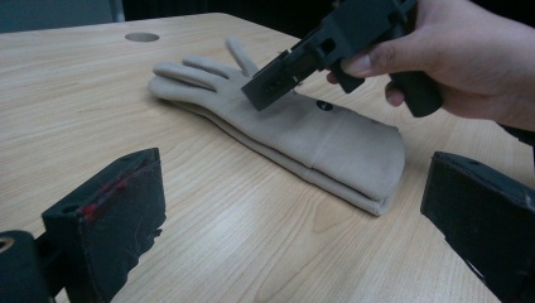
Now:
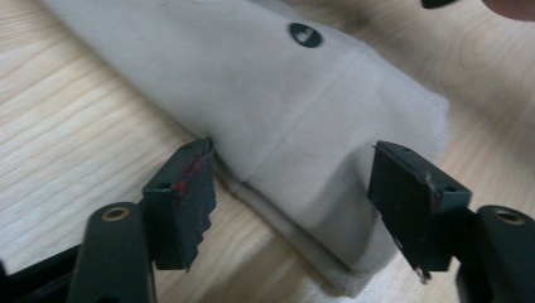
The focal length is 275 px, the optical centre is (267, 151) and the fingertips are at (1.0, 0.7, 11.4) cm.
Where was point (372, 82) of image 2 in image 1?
[359, 121]
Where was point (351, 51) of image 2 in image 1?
[346, 110]
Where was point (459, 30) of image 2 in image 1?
[397, 109]
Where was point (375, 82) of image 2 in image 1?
[360, 121]
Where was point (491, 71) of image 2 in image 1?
[423, 124]
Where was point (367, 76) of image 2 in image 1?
[356, 119]
